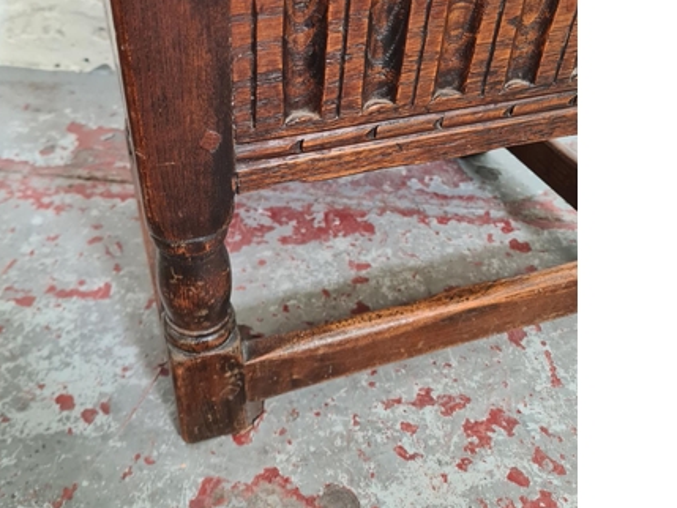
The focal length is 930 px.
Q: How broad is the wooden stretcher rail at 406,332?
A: 33 millimetres
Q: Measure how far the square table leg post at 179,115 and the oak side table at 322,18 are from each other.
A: They're about 94 millimetres apart.
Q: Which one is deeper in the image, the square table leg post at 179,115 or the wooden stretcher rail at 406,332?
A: That's the wooden stretcher rail.
